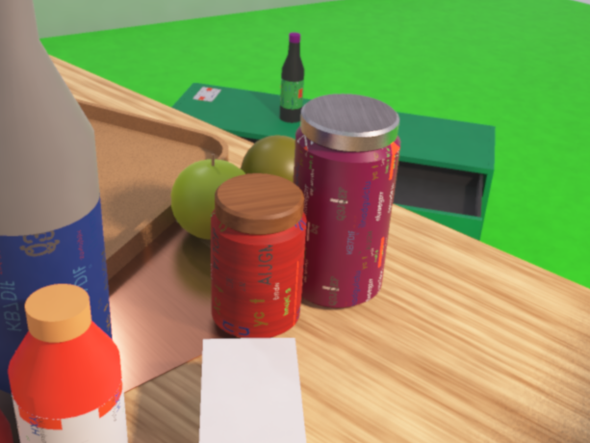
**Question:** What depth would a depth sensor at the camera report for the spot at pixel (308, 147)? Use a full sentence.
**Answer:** Measured from the camera, the spot at pixel (308, 147) is 22.0 inches away.

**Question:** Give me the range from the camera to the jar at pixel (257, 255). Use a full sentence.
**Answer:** The picture puts the jar at pixel (257, 255) at a depth of 21.1 inches.

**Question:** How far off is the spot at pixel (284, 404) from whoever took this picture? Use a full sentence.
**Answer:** From the lens, the spot at pixel (284, 404) is about 18.7 inches away.

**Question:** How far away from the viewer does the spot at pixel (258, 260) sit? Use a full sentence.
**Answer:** Relative to the camera, the spot at pixel (258, 260) sits at a depth of 21.2 inches.

